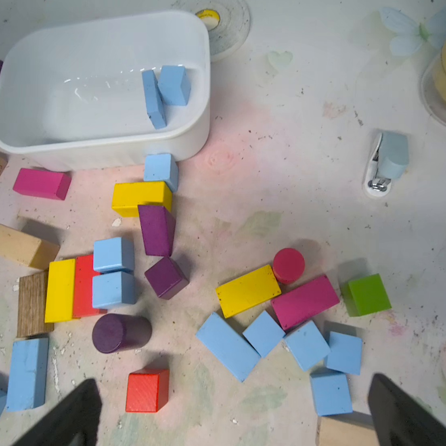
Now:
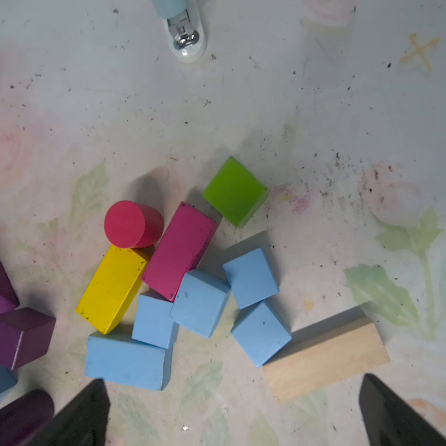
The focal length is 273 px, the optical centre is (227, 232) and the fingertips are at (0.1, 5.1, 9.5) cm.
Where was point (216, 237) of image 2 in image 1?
[329, 310]
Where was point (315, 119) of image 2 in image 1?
[432, 285]
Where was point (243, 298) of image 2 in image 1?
[333, 362]
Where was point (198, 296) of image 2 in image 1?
[312, 341]
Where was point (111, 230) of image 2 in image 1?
[279, 261]
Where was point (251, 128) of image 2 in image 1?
[388, 261]
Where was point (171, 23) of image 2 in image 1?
[380, 176]
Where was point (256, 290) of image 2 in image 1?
[344, 363]
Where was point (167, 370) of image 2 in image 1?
[250, 372]
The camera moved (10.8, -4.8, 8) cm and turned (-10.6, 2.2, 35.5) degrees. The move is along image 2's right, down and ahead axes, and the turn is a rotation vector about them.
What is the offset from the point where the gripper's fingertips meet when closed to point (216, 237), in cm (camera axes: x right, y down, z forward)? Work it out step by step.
In image 1: (329, 310)
Lens distortion: small
With the camera's turn undone = (329, 310) rotated by (10.6, -2.2, -35.5) degrees = (327, 192)
Shift in x = 327 - 216 = 111 px
Pixels from centre = 327 - 227 = 100 px
Depth = (focal length × move right - pixels from centre × move ahead) / shift = (273 × 10.8 - 100 × 8) / 111 = (2948.4 - 800) / 111 = 2148.4 / 111 = 19.4 cm
Right of the camera = (x - centre x) × depth / focal length = (216 - 227) × 19.4 / 273 = -0.8 cm
Down from the camera = (y - centre y) × depth / focal length = (237 - 232) × 19.4 / 273 = 0.4 cm
From the fingertips = (right, down, depth) - fingertips = (-0.8, 0.4, 19.4) - (0.1, 5.1, 9.5) = (-0.9, -4.7, 9.9) cm
Between the fingers? no
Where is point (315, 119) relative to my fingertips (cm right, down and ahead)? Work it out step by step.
In image 1: (432, 285)
Lens distortion: small
With the camera's turn undone = (432, 285) rotated by (10.6, -2.2, -35.5) degrees = (399, 112)
Shift in x = 399 - 315 = 84 px
Pixels from centre = 399 - 227 = 172 px
Depth = (focal length × move right - pixels from centre × move ahead) / shift = (273 × 10.8 - 172 × 8) / 84 = (2948.4 - 1376) / 84 = 1572.4 / 84 = 18.7 cm
Right of the camera ≈ 6.0 cm
Down from the camera ≈ -7.2 cm
From the fingertips = (right, down, depth) - fingertips = (6.0, -7.2, 18.7) - (0.1, 5.1, 9.5) = (5.9, -12.3, 9.2) cm
Between the fingers? no
